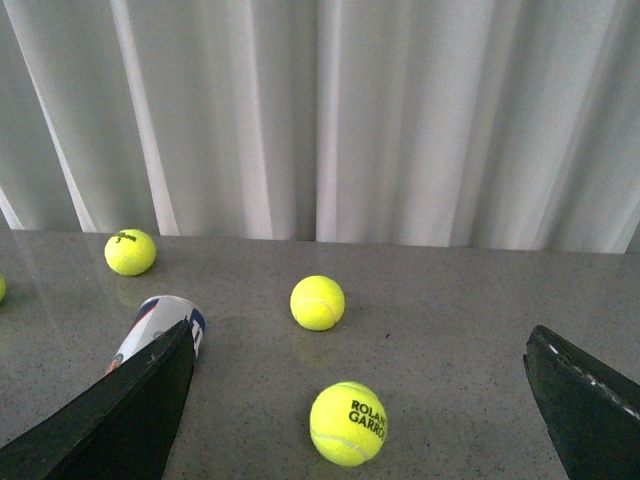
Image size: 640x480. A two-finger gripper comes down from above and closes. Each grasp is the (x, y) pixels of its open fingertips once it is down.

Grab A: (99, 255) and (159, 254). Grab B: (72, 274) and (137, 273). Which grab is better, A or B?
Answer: A

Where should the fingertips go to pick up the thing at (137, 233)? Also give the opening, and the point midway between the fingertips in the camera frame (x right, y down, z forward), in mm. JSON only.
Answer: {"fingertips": [[97, 257], [161, 252]], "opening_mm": 90, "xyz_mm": [-280, 15, 583]}

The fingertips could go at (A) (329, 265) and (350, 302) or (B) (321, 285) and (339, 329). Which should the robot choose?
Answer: B

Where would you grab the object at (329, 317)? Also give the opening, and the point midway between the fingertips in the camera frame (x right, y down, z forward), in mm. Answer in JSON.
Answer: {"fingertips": [[286, 307], [349, 304]], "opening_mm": 78, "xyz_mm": [-3, 76, 496]}

